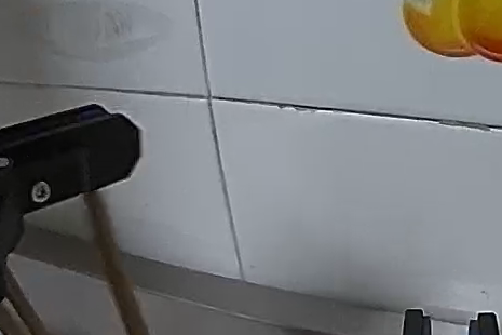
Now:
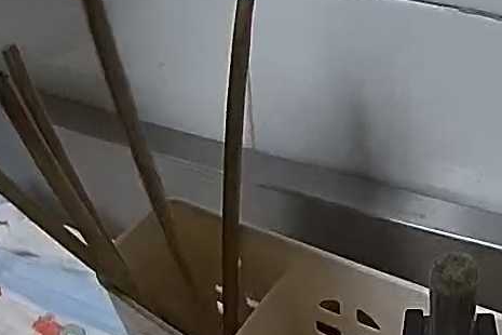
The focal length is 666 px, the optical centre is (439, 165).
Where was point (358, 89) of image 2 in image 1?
[344, 214]
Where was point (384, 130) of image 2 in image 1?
[376, 254]
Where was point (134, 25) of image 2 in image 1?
hidden
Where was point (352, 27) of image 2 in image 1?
[329, 149]
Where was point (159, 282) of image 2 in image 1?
out of view
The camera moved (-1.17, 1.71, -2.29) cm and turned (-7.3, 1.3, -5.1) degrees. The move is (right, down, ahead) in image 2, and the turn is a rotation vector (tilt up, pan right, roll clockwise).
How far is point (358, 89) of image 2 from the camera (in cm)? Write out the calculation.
In image 1: (344, 214)
Lens distortion: small
Corrected for the turn = (344, 214) rotated by (7.3, -1.3, 5.1) degrees = (328, 120)
Disparity in y = 120 - 89 = 31 px
Pixels from centre = 120 - 165 = -45 px
Depth = (focal length * move down - pixels from centre * move ahead) / disparity = (666 * 1.71 - (-45) * (-2.29)) / 31 = (1138.86 - 103.05) / 31 = 1035.81 / 31 = 33.4 cm
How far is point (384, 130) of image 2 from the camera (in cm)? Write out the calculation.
In image 1: (376, 254)
Lens distortion: small
Corrected for the turn = (376, 254) rotated by (7.3, -1.3, 5.1) degrees = (357, 162)
Disparity in y = 162 - 130 = 32 px
Pixels from centre = 162 - 165 = -3 px
Depth = (focal length * move down - pixels from centre * move ahead) / disparity = (666 * 1.71 - (-3) * (-2.29)) / 32 = (1138.86 - 6.87) / 32 = 1131.99 / 32 = 35.4 cm
